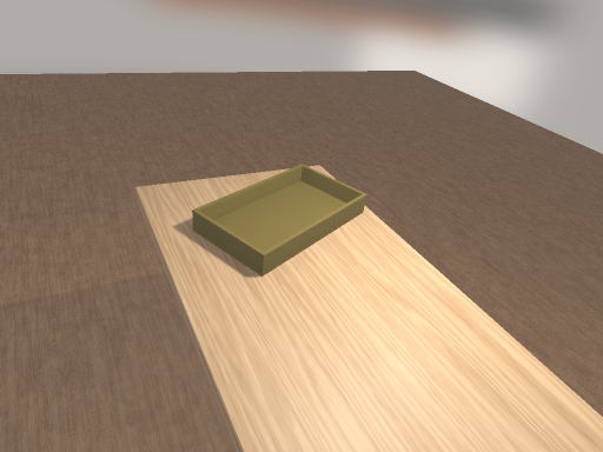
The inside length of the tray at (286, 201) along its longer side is 35.7 centimetres.
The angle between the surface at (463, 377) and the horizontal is 0 degrees.
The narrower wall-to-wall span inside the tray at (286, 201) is 19.4 centimetres.
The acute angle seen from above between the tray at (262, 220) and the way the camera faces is 35 degrees.
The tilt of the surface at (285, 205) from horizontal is 0 degrees.
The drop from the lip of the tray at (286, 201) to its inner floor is 4.4 centimetres.
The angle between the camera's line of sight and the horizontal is 33 degrees.
